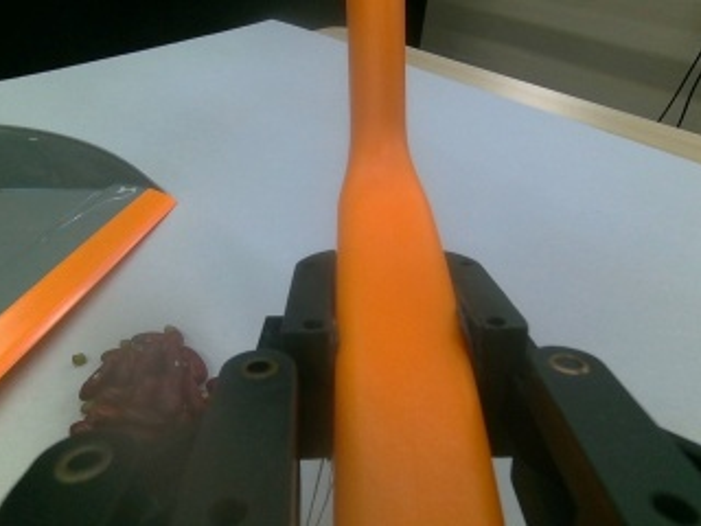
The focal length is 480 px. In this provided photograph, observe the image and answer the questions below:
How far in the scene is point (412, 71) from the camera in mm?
421

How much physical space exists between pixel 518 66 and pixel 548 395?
60.10 inches

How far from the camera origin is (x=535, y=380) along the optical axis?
0.222ft

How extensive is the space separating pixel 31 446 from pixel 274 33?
0.47m

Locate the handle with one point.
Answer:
(393, 272)

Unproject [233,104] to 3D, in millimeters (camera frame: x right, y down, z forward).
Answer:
(-90, -122, 364)

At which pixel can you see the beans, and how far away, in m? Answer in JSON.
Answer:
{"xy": [145, 380], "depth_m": 0.167}

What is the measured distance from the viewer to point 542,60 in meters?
1.34

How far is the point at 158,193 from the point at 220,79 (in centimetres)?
18.8

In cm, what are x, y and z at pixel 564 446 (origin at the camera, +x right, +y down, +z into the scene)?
(2.6, 2.2, 5.7)

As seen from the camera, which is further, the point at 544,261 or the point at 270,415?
the point at 544,261

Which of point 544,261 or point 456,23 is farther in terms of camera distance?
point 456,23

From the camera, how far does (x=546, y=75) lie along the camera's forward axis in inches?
53.08

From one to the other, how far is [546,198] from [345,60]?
27.0 cm

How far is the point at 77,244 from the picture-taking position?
22.0 centimetres

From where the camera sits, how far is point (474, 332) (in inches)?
3.08

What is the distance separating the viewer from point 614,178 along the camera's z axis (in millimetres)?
285

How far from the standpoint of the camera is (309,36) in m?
0.50

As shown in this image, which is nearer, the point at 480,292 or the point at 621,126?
the point at 480,292
